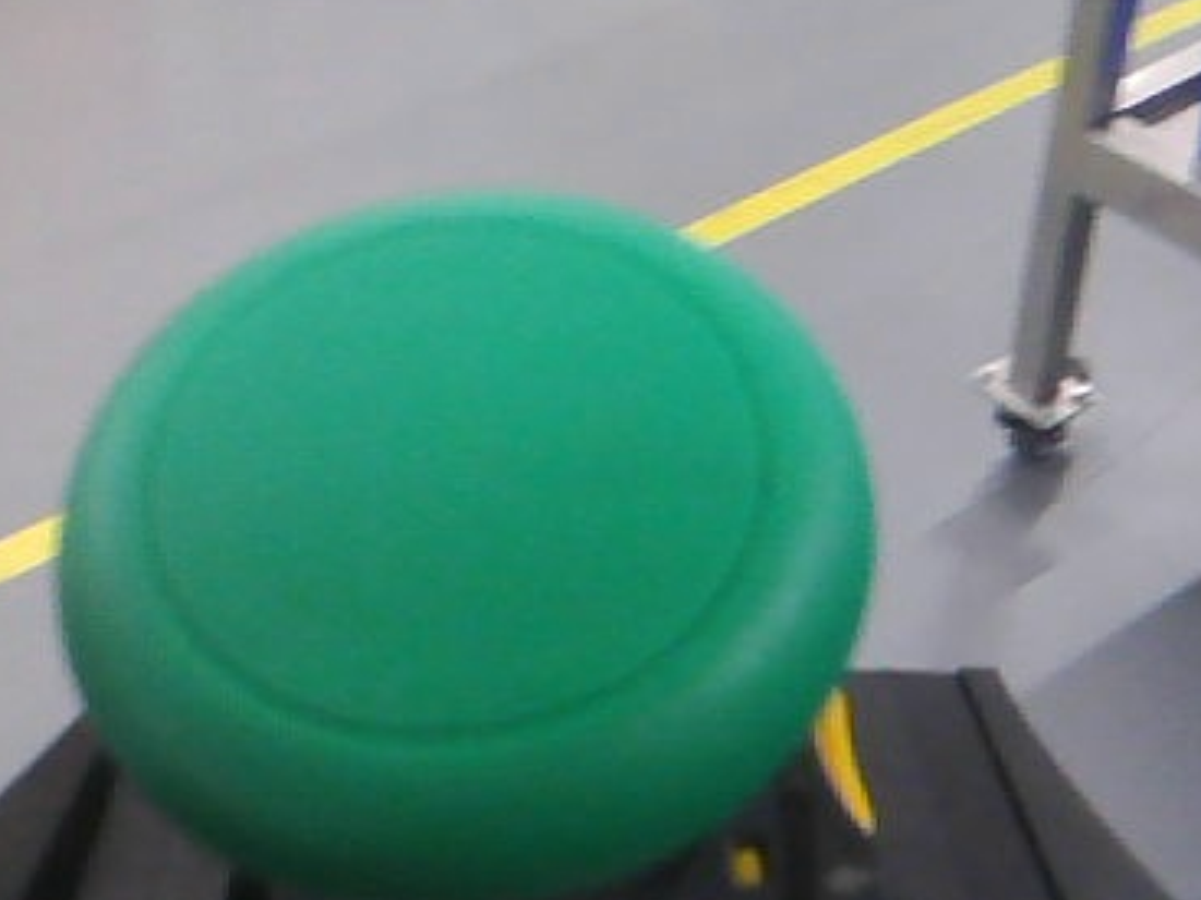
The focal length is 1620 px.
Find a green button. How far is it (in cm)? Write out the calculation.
Location: (466, 541)
Edges: (63, 553), (868, 553)
Span in the image = 868 - 63 = 805 px
True span ~ 4.1 cm
Distance = focal length * true span / span in the image = 1620 * 4.1 / 805 = 8.3 cm
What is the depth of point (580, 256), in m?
0.09
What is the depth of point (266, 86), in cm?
231.9
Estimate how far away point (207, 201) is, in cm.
208.7
